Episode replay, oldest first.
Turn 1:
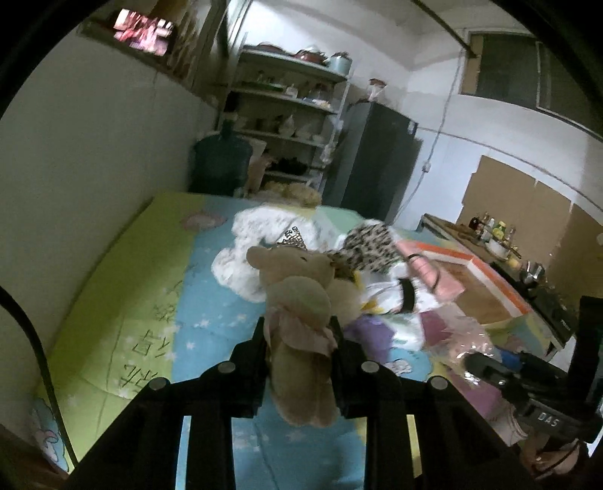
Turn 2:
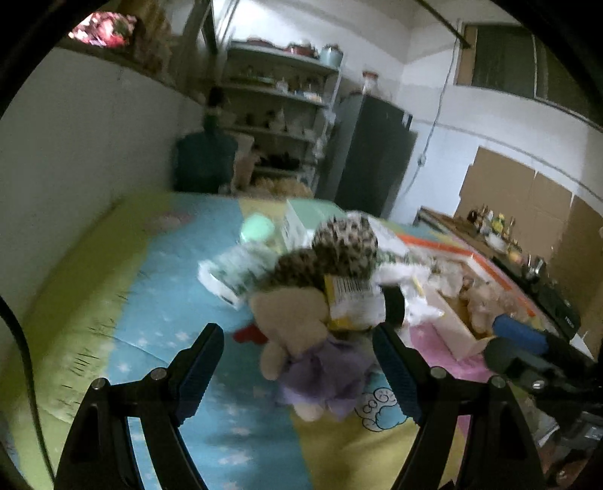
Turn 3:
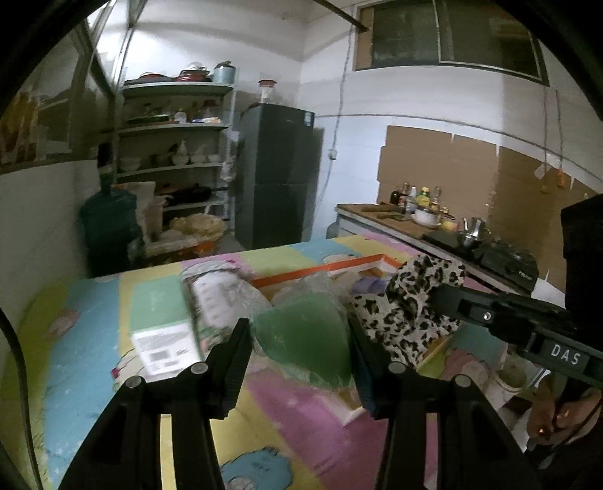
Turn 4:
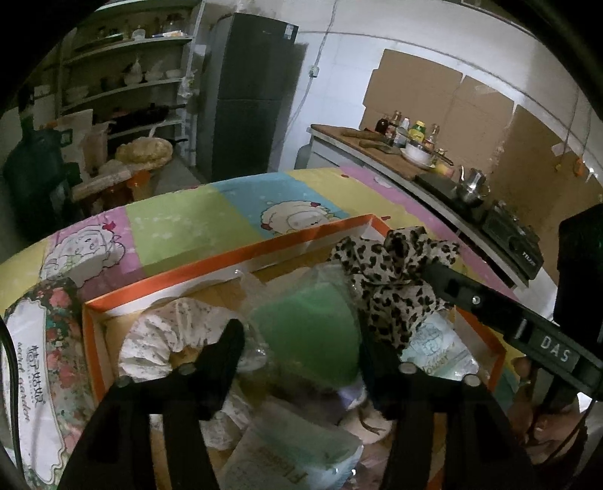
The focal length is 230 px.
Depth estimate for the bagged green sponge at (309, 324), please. The depth is 98 mm.
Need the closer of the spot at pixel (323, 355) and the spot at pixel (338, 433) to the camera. The spot at pixel (338, 433) is closest.
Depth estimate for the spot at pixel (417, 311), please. 120 mm.
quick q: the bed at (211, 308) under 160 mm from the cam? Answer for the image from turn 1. no
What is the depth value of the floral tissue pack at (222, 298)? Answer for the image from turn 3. It's about 239 mm away.
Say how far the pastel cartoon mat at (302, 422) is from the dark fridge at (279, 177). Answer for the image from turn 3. 2030 mm or so.
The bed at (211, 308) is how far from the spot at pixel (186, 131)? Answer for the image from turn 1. They're about 697 mm apart.
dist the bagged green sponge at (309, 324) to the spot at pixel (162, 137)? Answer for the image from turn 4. That's roughly 1963 mm.
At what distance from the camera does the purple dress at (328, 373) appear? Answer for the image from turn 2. The purple dress at (328, 373) sits about 128 mm away.
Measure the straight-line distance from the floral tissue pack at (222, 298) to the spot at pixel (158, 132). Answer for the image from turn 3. roughly 2038 mm
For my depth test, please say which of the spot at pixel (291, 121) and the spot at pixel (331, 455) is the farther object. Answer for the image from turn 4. The spot at pixel (291, 121) sits farther back.
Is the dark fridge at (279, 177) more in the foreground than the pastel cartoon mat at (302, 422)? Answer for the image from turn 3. no
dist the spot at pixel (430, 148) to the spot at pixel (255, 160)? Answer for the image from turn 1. Looks like 1730 mm.
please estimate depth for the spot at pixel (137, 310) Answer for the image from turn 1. Looks like 173 mm.
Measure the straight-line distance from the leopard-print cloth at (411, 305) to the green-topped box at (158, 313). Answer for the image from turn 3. 215 mm or so.
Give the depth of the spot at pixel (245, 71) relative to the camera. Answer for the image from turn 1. 1552 mm.
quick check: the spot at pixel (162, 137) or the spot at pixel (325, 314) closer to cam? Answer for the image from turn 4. Should be the spot at pixel (325, 314).
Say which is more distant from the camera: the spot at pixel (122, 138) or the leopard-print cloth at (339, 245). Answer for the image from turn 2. The spot at pixel (122, 138), by depth.
